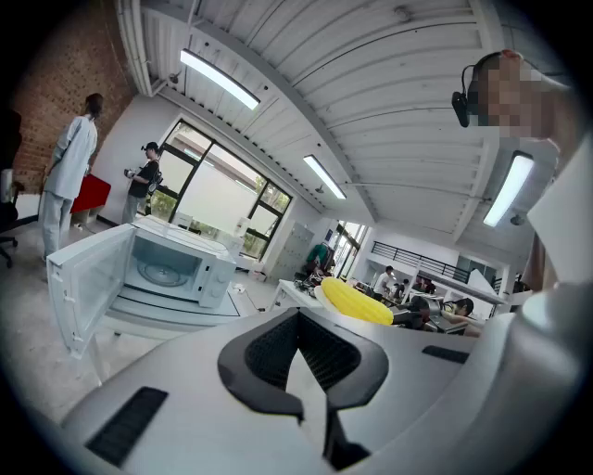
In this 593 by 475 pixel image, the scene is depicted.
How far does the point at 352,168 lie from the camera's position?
2.251 metres

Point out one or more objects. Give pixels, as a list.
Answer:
- corn [358, 301]
- turntable [161, 274]

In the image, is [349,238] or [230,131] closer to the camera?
[230,131]

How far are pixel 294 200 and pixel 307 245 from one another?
1.418m

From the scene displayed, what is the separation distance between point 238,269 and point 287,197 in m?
2.556

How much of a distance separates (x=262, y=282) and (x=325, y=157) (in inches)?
127.43

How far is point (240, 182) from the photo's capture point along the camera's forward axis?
3.274 meters

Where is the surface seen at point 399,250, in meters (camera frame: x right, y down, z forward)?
(5.597, 0.623, 6.558)

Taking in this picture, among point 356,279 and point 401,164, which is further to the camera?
point 356,279

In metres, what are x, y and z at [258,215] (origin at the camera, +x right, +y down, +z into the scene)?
(-1.073, -0.671, 3.859)

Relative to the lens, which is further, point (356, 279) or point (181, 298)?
point (356, 279)

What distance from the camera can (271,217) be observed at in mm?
4124

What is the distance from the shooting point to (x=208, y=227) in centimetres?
310.3

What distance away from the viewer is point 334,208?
4.397 m

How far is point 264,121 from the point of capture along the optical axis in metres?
1.966

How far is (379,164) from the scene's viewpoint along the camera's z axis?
1.857 metres

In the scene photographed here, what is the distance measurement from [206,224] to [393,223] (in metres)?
4.691

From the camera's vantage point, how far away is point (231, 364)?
0.076 metres
